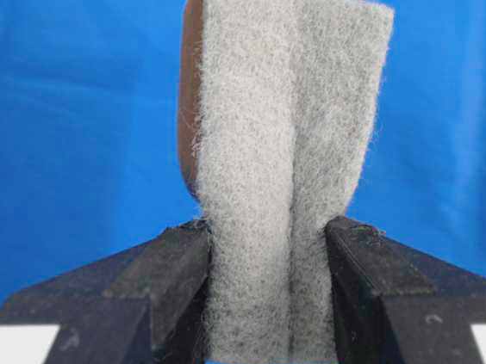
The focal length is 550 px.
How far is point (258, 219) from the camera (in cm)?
13.1
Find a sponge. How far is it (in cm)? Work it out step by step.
Location: (289, 68)
Edge pixels: (196, 175), (355, 186)
Size in the image = √((355 − 196)² + (186 − 175)²) = 159 px
Actual size ≈ 3.9 cm
Distance = focal length × actual size / size in the image = 550 × 3.9 / 159 = 13.5 cm
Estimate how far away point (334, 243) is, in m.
0.131
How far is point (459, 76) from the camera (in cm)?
29.2
